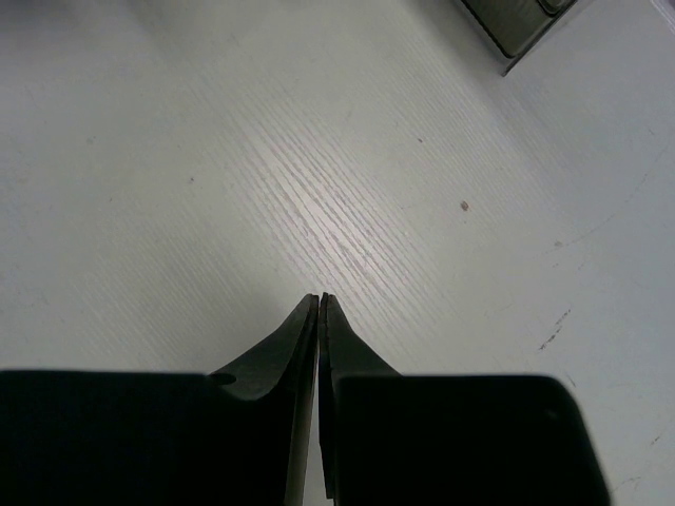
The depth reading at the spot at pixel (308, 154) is 11 inches.
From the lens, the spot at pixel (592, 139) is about 12 inches away.
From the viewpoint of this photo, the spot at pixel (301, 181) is 11 inches away.
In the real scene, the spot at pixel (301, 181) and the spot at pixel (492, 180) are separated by 5 inches, point to point.
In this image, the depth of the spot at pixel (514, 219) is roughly 12 inches.
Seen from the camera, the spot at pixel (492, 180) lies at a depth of 12 inches.
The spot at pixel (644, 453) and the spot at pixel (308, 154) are 13 inches apart.
